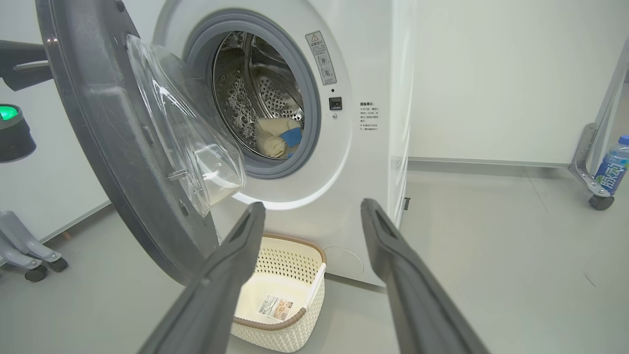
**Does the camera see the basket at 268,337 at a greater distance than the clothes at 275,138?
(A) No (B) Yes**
A

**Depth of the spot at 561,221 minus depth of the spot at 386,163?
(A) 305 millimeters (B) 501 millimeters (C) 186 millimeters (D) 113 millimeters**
A

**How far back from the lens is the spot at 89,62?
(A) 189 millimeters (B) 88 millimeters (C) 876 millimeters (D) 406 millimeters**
A

